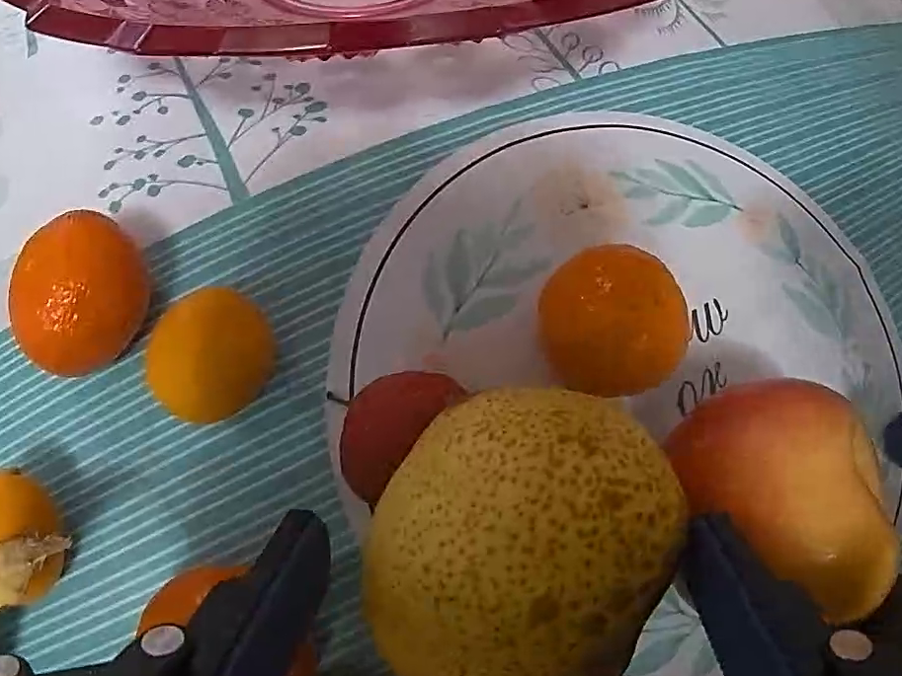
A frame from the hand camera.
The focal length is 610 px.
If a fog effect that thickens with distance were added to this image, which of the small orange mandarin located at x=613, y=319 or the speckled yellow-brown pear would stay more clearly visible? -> The speckled yellow-brown pear
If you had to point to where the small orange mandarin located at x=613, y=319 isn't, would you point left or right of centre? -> Left
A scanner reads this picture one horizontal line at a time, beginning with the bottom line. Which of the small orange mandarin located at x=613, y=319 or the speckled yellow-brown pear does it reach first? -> The speckled yellow-brown pear
